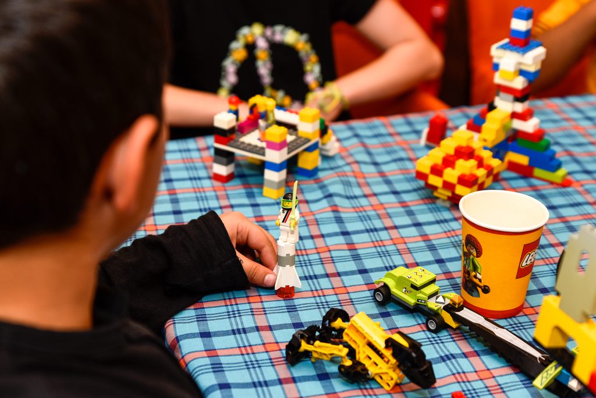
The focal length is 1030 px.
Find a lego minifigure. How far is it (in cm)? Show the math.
Pixel: (289, 217)
Endpoints: (287, 242), (294, 182)
Size in pixels = √((294 - 287)² + (242 - 182)²) = 60 px
Actual size ≈ 5.3 cm
Depth = focal length × actual size / size in pixels = 1030 × 5.3 / 60 = 91.0 cm
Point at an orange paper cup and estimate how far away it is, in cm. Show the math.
Pixel: (499, 249)
Endpoints: (490, 317), (506, 191)
Size in pixels = √((506 - 490)² + (317 - 191)²) = 127 px
Actual size ≈ 11.1 cm
Depth = focal length × actual size / size in pixels = 1030 × 11.1 / 127 = 90.0 cm
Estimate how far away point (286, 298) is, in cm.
92.0
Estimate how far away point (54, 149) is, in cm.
64.7
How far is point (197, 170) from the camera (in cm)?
113.1
